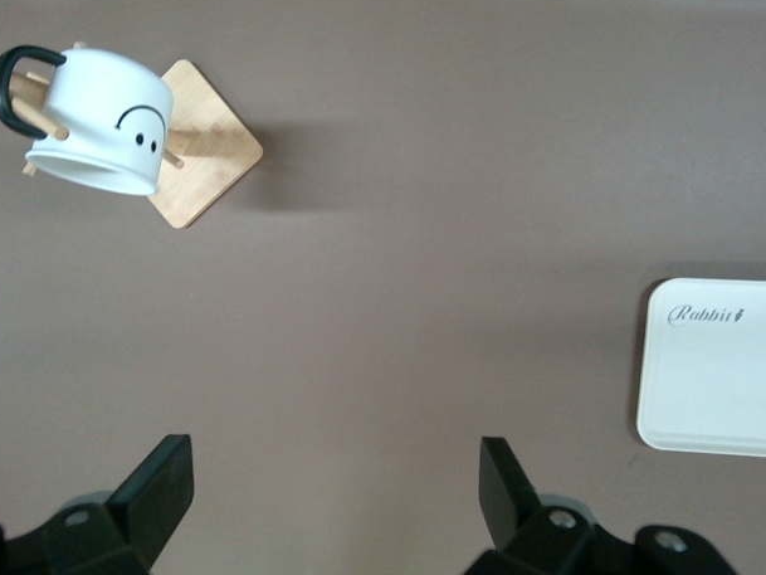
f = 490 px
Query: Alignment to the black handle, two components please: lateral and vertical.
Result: 0.225 m left / 0.186 m up
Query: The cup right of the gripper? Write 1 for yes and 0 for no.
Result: 0
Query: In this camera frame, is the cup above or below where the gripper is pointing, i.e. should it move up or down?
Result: Up
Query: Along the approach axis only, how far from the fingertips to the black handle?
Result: Around 0.166 m
